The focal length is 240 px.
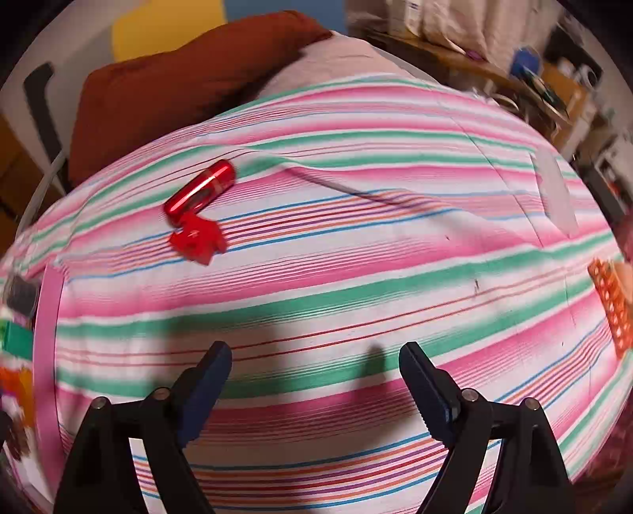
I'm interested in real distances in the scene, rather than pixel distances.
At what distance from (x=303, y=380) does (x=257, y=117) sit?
0.929 ft

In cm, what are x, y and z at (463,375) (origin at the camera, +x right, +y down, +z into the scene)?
(9.3, 6.2, 12.2)

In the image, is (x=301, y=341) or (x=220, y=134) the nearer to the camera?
(x=301, y=341)

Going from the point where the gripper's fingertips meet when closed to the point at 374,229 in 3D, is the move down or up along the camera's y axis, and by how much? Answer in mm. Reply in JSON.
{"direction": "up", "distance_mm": 70}

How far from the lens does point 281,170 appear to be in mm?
191

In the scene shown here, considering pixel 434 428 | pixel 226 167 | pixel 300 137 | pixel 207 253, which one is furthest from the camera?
pixel 300 137

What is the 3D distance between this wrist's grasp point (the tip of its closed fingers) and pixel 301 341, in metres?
0.013

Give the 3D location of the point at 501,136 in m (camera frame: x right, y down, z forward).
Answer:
(0.280, -0.210, 0.238)

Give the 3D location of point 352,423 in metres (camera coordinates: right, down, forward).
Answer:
(0.021, 0.081, 0.116)

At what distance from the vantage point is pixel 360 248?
0.533 ft

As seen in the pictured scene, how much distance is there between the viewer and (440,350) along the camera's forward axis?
131 millimetres

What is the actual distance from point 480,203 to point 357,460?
22.8cm

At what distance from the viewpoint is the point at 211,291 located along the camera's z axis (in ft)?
0.502

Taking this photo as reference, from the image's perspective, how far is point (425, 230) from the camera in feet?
0.548

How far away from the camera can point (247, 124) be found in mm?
237

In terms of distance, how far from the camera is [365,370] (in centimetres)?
12.9

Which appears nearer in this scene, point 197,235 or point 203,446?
point 203,446

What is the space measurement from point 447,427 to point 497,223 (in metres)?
0.186

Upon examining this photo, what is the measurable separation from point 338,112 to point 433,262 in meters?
0.211

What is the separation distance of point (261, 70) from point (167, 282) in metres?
0.388

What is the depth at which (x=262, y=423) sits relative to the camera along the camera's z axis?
11.7 cm

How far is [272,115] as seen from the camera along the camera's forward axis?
242 mm

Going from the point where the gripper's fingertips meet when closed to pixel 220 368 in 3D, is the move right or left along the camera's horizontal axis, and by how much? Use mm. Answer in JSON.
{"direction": "left", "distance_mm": 43}

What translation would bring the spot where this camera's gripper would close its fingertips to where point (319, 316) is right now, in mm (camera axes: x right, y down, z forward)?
(1, -13, 15)

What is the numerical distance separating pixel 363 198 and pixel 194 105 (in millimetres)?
325

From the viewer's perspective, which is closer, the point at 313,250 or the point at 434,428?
the point at 434,428

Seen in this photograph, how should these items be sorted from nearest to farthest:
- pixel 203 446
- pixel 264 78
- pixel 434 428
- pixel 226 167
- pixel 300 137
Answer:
pixel 434 428
pixel 203 446
pixel 226 167
pixel 300 137
pixel 264 78
